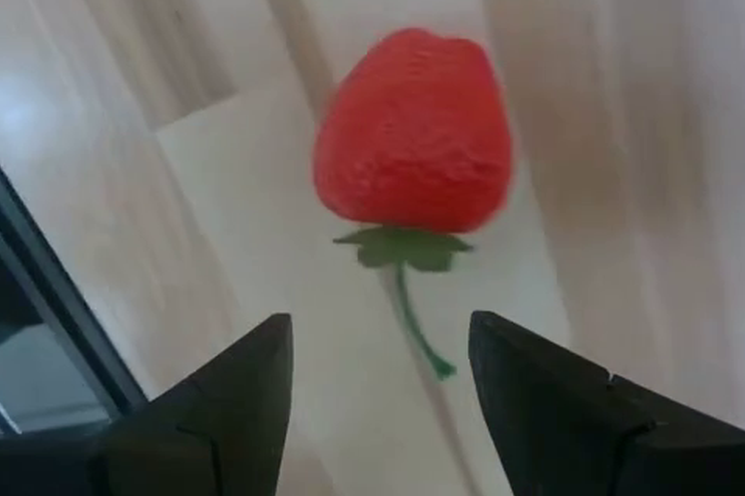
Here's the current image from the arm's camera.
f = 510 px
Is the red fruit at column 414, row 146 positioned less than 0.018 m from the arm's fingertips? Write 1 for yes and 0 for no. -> 0
